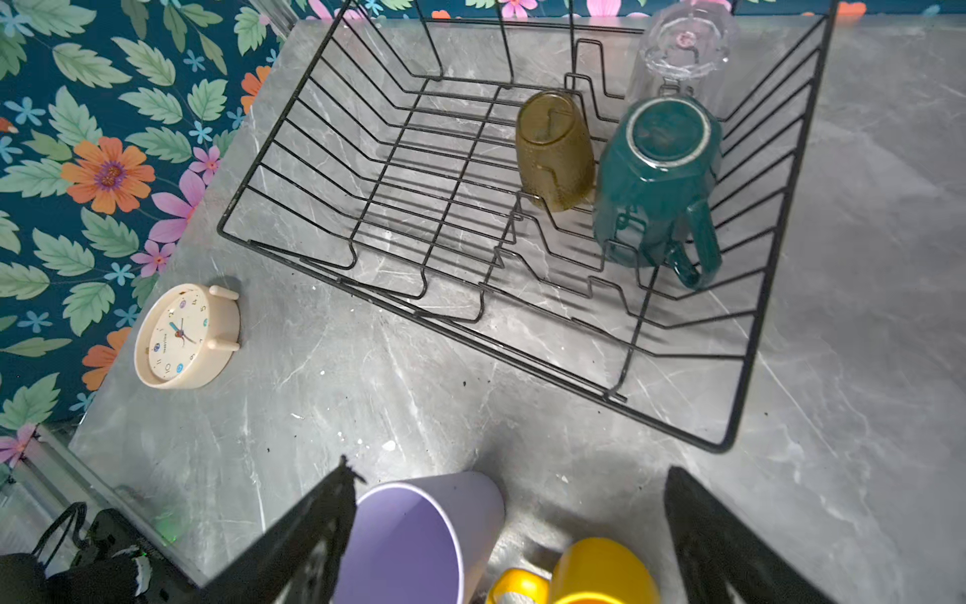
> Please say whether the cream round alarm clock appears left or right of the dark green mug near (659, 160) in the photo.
Left
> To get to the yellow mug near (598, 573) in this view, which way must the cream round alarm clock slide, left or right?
Right
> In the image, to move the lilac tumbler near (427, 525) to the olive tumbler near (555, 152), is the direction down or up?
Up
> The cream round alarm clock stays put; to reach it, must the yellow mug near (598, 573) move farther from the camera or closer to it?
Farther
